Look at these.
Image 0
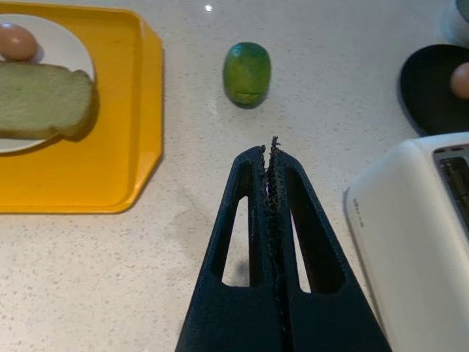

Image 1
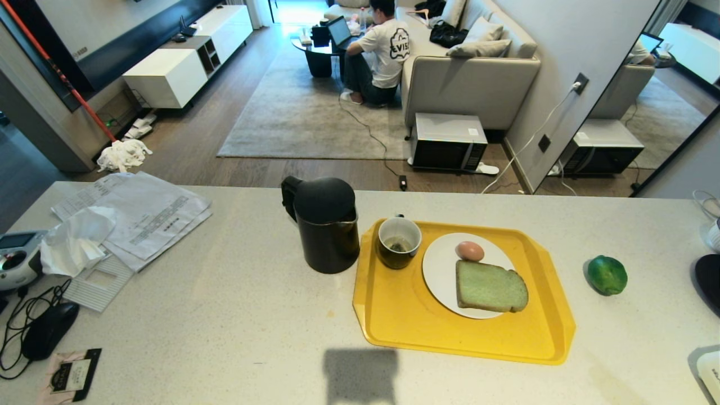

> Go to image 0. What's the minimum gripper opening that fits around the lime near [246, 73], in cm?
6.0 centimetres
